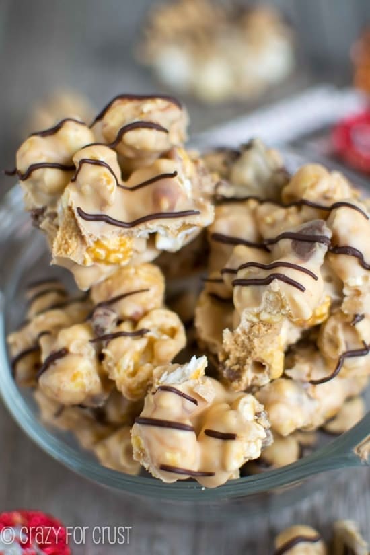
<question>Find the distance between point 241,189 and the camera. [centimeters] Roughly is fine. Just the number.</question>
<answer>39</answer>
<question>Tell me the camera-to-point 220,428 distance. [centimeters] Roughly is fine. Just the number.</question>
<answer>33</answer>
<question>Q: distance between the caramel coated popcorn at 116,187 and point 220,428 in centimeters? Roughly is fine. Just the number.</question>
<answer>9</answer>
